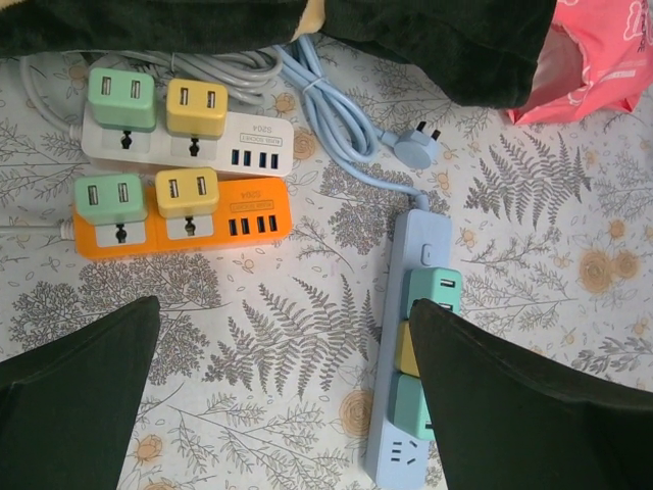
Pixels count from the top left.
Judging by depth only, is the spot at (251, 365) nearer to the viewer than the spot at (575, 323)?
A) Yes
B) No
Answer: A)
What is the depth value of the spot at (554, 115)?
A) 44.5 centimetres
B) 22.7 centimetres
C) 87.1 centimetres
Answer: A)
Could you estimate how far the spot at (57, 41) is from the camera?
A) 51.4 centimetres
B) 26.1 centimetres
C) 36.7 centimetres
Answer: B)
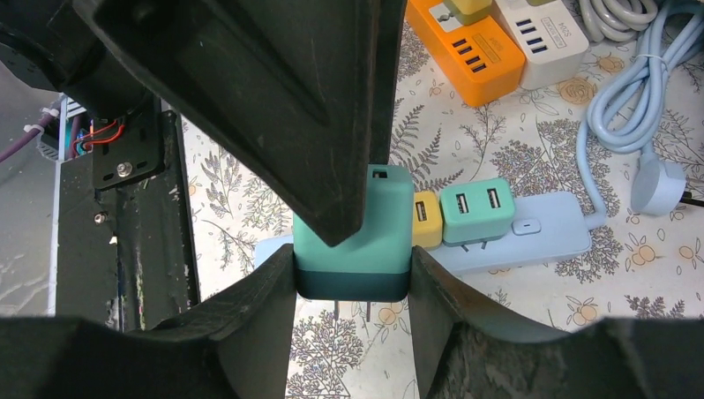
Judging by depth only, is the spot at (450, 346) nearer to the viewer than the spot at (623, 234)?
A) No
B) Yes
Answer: B)
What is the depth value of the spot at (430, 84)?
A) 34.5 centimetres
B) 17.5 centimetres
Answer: A)
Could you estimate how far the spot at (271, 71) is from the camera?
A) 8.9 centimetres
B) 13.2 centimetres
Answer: A)
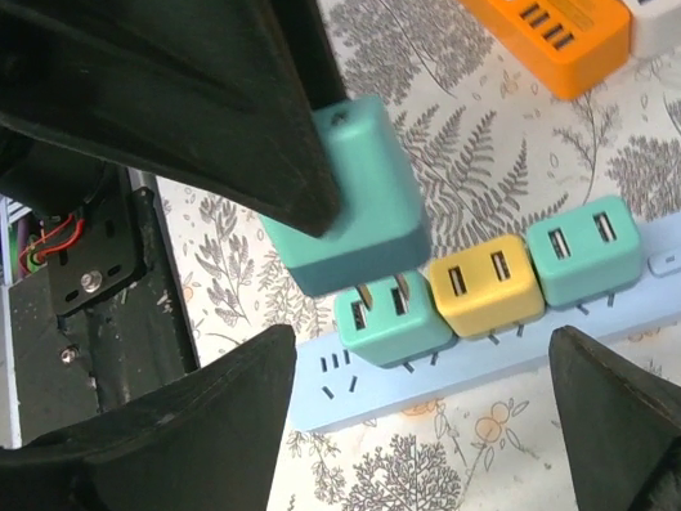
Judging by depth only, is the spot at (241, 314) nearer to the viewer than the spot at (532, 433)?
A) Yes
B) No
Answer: B)
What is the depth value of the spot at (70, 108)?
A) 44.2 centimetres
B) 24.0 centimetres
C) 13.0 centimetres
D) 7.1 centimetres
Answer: C)
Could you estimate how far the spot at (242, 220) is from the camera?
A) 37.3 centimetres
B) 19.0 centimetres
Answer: A)
